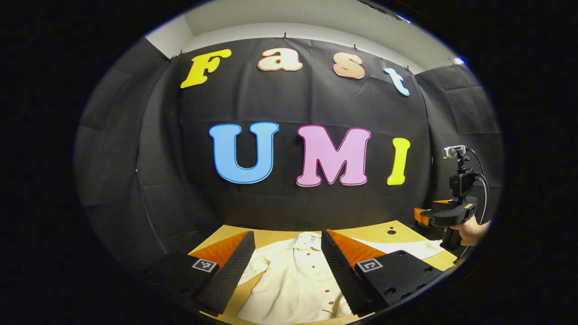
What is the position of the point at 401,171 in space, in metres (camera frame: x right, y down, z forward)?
(0.638, 0.040, 0.632)

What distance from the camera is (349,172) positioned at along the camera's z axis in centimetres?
63.5

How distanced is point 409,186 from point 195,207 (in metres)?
1.29

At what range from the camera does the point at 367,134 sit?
608 millimetres

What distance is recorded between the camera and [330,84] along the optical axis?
1.930 ft

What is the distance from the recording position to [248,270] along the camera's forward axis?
14.37 inches

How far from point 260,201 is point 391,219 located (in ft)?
2.62

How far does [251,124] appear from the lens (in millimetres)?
614

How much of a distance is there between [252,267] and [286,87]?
2.857 feet

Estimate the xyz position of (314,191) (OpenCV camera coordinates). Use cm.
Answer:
(12.0, 14.1, 65.8)

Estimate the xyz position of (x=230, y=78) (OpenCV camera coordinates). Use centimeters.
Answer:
(-30.0, -51.1, 58.2)

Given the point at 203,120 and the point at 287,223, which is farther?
the point at 287,223

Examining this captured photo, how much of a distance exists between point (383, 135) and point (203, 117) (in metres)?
0.92

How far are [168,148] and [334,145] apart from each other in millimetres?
879

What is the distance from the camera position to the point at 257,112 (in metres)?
0.61

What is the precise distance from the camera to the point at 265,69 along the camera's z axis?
0.58 metres

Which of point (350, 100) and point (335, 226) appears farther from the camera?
point (335, 226)

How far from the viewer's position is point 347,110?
601 mm

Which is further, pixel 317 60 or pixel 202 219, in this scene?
pixel 202 219

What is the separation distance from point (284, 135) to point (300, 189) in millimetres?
285

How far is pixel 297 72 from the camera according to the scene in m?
0.58
